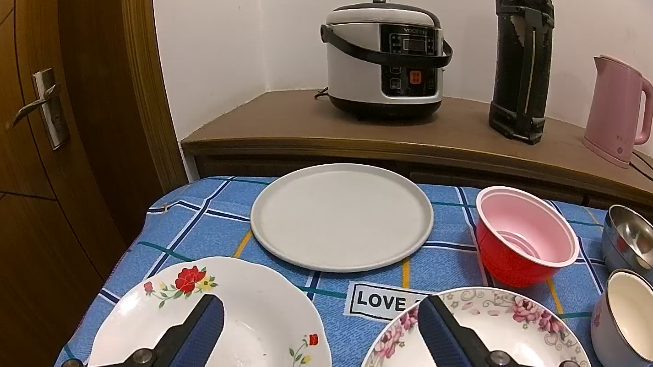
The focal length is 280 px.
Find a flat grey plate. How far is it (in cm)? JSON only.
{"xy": [342, 215], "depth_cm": 31.2}
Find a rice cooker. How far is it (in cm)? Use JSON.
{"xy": [385, 62], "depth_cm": 35.9}
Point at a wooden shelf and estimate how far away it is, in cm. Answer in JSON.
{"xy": [408, 135], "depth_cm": 39.1}
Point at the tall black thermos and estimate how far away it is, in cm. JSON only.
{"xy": [520, 53], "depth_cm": 30.4}
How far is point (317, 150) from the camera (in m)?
0.399
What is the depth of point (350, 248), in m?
0.269
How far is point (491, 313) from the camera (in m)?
0.179
